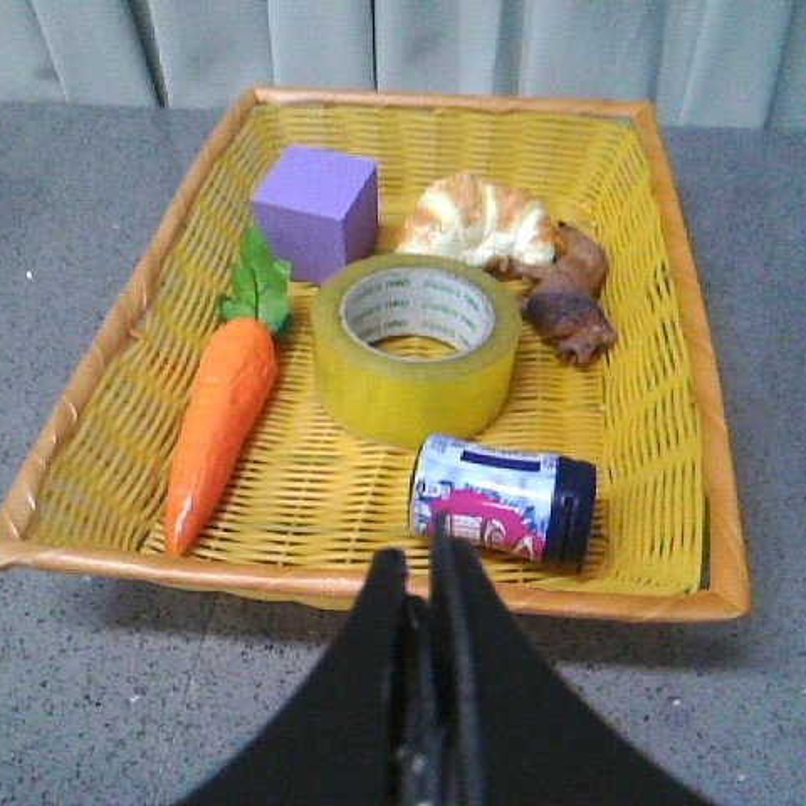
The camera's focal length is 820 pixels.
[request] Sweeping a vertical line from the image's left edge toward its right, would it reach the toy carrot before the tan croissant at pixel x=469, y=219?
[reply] yes
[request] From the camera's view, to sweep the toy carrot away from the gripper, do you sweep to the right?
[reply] no
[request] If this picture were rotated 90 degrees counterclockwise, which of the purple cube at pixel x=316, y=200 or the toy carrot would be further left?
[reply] the purple cube
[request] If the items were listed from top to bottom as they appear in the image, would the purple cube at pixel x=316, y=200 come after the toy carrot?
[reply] no
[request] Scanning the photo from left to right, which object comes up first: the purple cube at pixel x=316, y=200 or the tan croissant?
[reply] the purple cube
